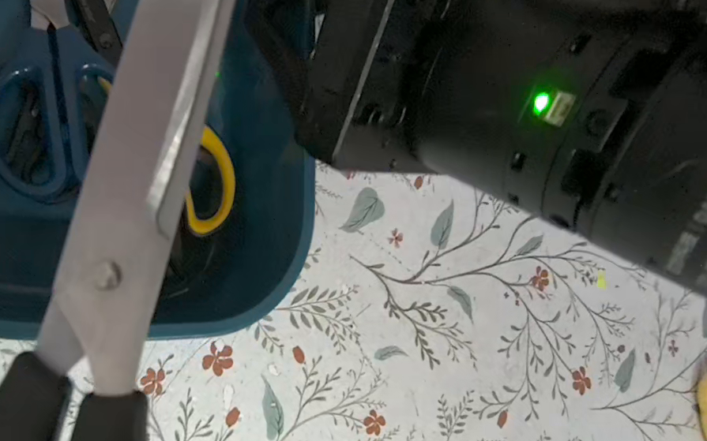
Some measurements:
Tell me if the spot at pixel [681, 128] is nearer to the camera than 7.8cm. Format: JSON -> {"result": false}
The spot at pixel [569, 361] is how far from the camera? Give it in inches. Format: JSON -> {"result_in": 15.8}
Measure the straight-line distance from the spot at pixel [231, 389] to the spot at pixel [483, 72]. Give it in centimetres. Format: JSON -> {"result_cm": 17.0}
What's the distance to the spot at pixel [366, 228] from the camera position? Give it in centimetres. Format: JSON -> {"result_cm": 31.5}
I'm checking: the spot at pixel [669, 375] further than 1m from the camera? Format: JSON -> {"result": false}
